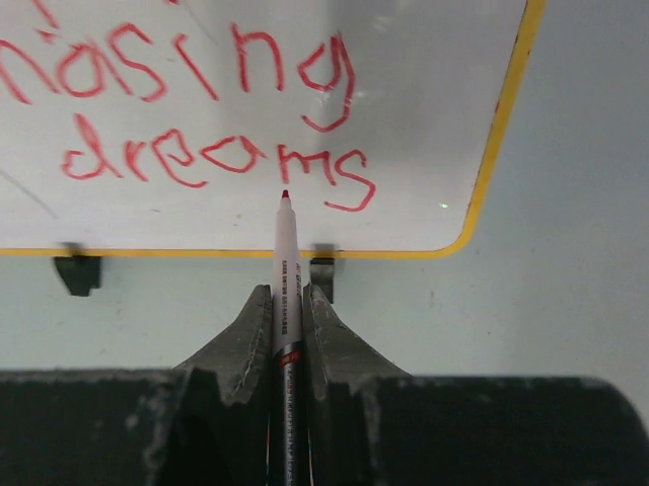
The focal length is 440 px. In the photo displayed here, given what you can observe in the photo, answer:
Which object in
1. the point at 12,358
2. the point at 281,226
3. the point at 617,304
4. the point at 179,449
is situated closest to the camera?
the point at 179,449

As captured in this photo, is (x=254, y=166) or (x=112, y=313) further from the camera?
(x=112, y=313)

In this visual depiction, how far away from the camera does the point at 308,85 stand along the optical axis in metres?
0.17

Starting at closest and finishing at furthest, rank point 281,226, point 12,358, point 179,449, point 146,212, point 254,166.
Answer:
point 179,449
point 281,226
point 254,166
point 146,212
point 12,358

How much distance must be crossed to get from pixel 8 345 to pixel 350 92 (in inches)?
11.01

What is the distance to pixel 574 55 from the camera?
26.0cm

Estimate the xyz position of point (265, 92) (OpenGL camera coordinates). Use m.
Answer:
(-0.024, 0.060, -0.172)

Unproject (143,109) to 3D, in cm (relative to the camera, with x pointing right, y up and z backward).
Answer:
(-7.7, 5.7, -18.0)

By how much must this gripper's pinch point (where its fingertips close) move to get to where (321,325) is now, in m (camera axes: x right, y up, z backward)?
(0.011, -0.002, 0.046)

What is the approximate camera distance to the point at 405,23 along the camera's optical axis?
0.15 metres

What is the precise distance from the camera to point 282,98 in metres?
0.17

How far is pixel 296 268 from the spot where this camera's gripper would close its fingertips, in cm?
1.0

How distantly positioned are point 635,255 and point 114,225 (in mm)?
294

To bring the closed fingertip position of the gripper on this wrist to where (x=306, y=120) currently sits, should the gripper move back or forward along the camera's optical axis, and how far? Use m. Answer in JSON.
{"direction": "forward", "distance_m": 0.032}

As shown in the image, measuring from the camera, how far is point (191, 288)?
0.888 ft

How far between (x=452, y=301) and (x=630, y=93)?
0.15 meters

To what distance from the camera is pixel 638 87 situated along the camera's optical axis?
0.845ft

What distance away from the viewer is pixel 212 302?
0.885ft

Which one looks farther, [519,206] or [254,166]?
[519,206]

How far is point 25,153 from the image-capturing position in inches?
7.88

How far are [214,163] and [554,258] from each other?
0.20 m

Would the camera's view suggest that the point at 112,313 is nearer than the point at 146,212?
No

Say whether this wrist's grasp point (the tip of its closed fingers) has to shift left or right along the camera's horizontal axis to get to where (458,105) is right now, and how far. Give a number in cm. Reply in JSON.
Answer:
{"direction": "right", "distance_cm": 6.4}

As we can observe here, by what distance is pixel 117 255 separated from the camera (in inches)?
10.14

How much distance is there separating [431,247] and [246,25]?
14.4cm

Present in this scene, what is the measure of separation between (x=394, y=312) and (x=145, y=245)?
15.3 centimetres

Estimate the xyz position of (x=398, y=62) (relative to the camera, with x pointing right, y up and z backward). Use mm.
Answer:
(26, 66, -161)
